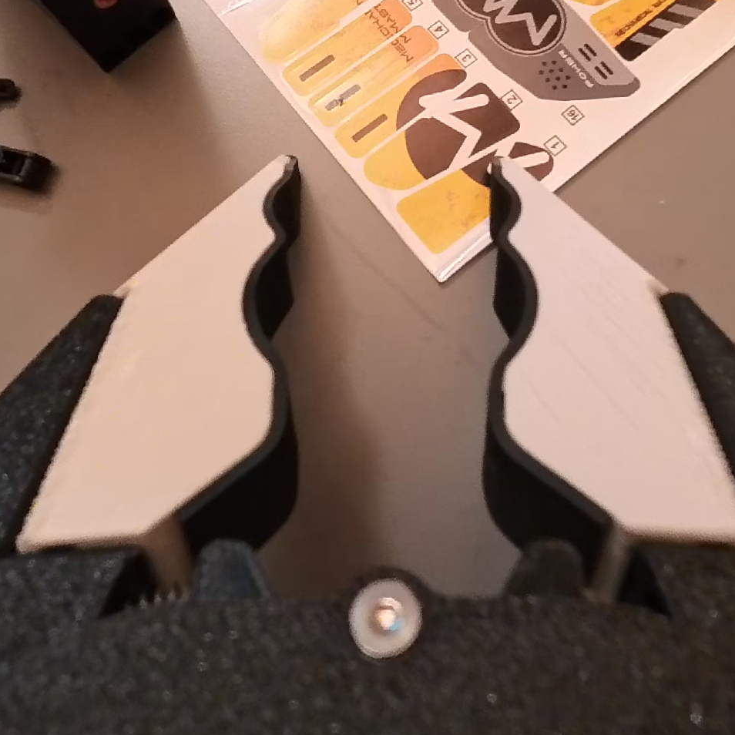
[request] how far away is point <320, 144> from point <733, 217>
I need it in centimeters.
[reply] Approx. 10.5 centimeters
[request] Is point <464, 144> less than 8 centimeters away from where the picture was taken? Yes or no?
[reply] No
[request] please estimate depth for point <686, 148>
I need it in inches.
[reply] Approx. 5.7 inches
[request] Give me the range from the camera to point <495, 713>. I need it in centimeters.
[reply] Approx. 5.3 centimeters
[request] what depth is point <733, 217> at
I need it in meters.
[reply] Approx. 0.144 meters
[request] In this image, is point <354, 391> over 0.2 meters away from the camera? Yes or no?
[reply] No
